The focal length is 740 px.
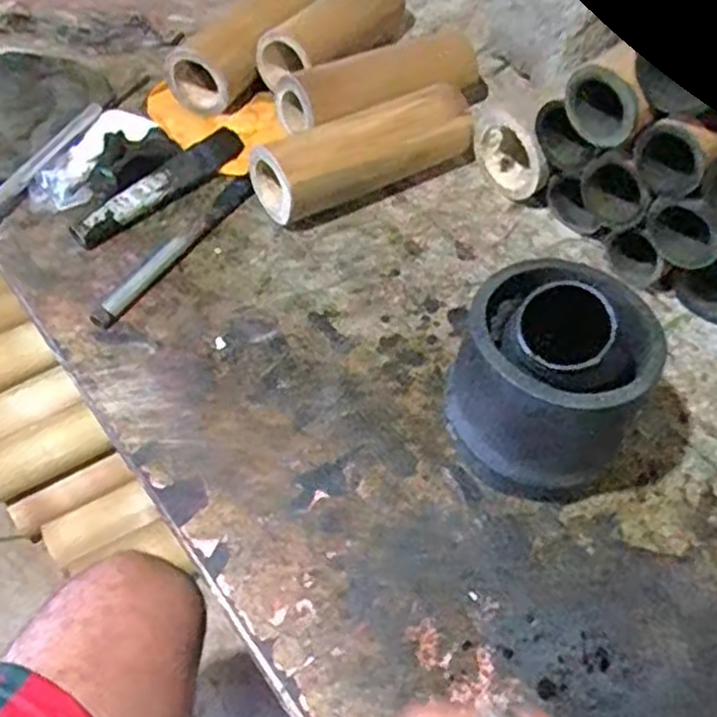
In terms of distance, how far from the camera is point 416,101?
0.57 metres

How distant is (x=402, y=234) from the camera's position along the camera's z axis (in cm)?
57.3

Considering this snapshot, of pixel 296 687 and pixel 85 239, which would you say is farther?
pixel 85 239

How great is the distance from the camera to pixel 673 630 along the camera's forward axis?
0.40 meters

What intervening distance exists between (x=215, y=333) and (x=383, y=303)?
0.393 ft

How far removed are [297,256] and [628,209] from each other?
0.781ft

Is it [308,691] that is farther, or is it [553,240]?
[553,240]

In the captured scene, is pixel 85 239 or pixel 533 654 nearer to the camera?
pixel 533 654

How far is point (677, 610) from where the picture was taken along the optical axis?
409mm

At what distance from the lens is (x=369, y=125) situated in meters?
0.55

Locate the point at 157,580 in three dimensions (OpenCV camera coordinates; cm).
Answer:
(-14.1, 15.6, 52.2)

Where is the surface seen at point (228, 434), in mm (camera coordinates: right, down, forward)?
(-81, 47, 462)

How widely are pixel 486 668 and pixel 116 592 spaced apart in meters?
0.26

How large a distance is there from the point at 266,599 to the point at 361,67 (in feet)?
1.35

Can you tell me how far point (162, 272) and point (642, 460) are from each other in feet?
1.15

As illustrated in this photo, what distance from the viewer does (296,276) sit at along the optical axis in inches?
21.19

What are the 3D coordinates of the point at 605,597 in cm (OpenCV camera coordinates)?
(13.7, 13.3, 41.1)

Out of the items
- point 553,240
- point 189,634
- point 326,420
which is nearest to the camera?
point 326,420

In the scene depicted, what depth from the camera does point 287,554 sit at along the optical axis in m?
0.41

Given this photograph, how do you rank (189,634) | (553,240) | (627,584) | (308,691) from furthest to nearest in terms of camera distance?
(553,240)
(189,634)
(627,584)
(308,691)

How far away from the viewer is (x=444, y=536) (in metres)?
0.43

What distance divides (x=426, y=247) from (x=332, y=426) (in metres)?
0.18

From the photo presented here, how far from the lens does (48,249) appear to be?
1.799 feet
